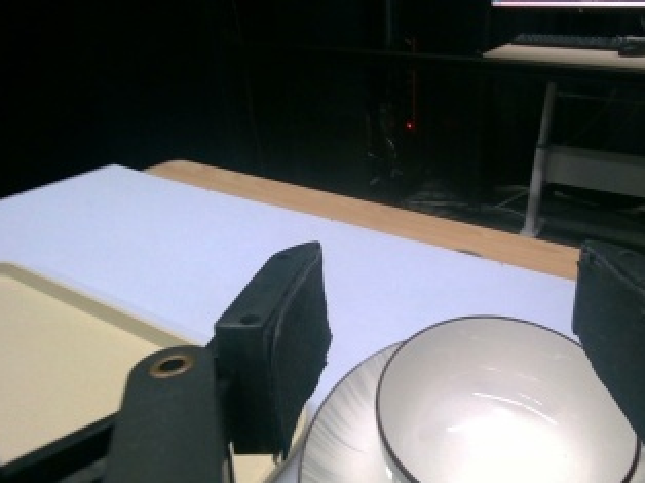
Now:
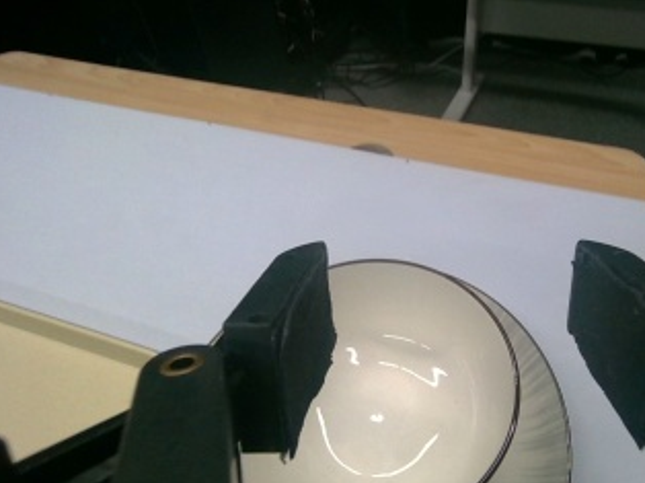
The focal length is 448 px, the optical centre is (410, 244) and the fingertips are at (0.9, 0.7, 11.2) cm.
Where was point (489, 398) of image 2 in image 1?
[604, 452]
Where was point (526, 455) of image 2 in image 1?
out of view
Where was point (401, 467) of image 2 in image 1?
out of view
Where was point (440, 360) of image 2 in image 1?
[551, 414]
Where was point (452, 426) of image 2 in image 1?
[564, 480]
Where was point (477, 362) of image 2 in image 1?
[587, 416]
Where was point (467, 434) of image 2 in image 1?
out of view
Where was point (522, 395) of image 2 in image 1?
[640, 457]
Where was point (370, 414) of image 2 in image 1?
[481, 465]
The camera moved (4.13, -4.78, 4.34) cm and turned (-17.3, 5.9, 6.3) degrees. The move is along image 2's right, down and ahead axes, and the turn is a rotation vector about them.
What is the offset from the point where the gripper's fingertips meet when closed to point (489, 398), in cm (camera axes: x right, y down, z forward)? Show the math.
In image 1: (604, 452)
Lens distortion: small
Without the rotation = (604, 452) rotated by (17.3, -5.9, -6.3) degrees = (551, 282)
Shift in y = 282 − 398 = -116 px
Pixels from centre = 282 − 244 = 38 px
Depth = (focal length × move down − pixels from centre × move ahead) ÷ shift = (448 × (-4.78) − 38 × 4.34) ÷ (-116) = (-2141.44 − 164.92) ÷ (-116) = -2306.36 ÷ (-116) = 19.9 cm
Right of the camera = (x − centre x) × depth ÷ focal length = (489 − 410) × 19.9 ÷ 448 = 3.5 cm
Down from the camera = (y − centre y) × depth ÷ focal length = (398 − 244) × 19.9 ÷ 448 = 6.8 cm
From the fingertips = (right, down, depth) − fingertips = (3.5, 6.8, 19.9) − (0.9, 0.7, 11.2) = (2.6, 6.1, 8.7) cm
Would the fingertips close on that exact spot? no
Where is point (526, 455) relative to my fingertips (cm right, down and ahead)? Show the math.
In image 1: out of view, so can't triangulate
Estimated depth ≈ 19.8 cm
Right of the camera = (x − centre x) × depth ÷ focal length = (526 − 410) × 19.8 ÷ 448 = 5.1 cm
Down from the camera = (y − centre y) × depth ÷ focal length = (455 − 244) × 19.8 ÷ 448 = 9.3 cm
From the fingertips = (right, down, depth) − fingertips = (5.1, 9.3, 19.8) − (0.9, 0.7, 11.2) = (4.2, 8.6, 8.6) cm
Would the fingertips close on that exact spot? no
